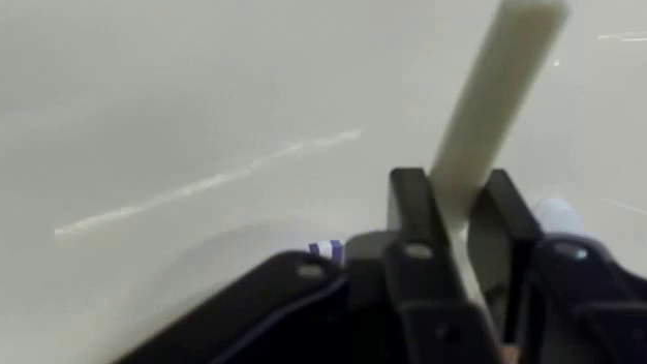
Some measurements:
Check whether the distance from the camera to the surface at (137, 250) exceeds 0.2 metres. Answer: yes
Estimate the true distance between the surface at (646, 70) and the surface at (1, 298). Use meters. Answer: 0.399 metres
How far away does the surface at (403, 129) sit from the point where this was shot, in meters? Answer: 0.376 metres
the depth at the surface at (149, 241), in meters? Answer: 0.310 metres
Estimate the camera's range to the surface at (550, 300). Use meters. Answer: 0.119 metres
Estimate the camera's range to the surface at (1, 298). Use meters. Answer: 0.282 metres
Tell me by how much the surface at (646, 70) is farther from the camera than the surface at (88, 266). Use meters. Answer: 0.186 metres
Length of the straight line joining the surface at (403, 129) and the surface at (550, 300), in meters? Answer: 0.260 metres
